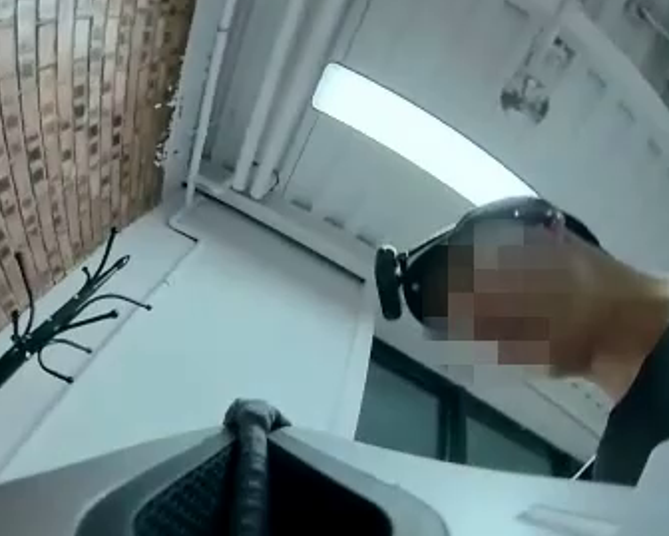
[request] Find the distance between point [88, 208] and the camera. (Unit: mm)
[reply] 908
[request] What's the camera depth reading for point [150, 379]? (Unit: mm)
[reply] 876
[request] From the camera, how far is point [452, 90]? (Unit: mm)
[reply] 1435
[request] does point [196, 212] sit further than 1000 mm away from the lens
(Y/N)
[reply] Y
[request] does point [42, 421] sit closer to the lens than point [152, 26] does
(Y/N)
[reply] Y
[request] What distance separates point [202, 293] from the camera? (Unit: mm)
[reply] 1253
